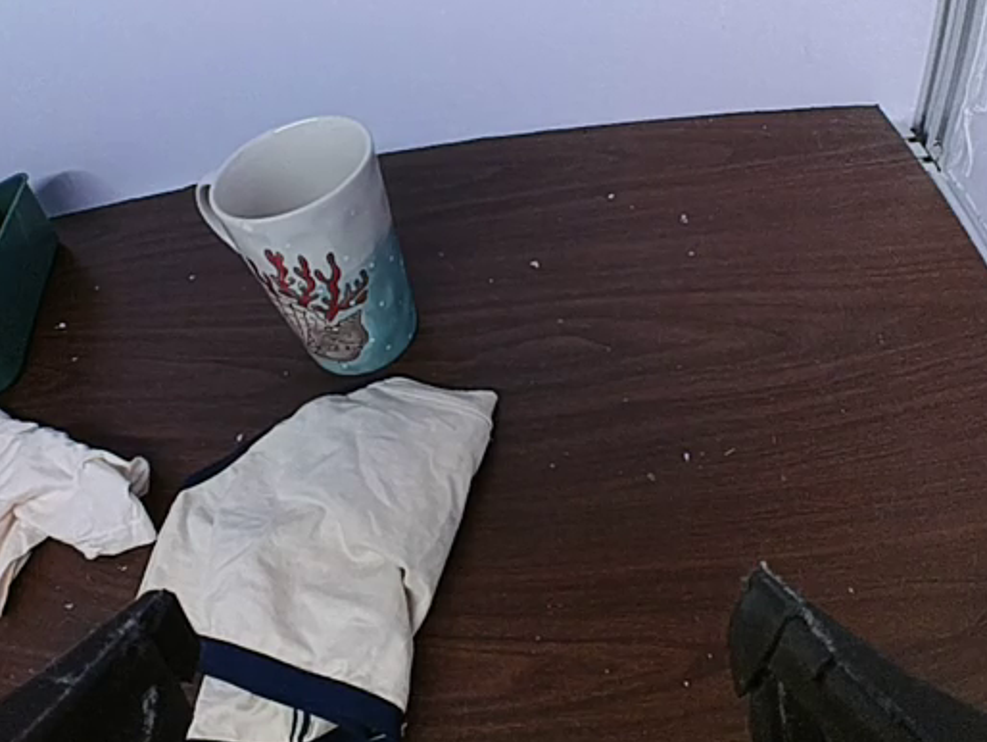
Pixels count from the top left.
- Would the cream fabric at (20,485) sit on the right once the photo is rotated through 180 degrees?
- yes
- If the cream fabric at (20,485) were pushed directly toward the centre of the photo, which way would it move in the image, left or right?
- right
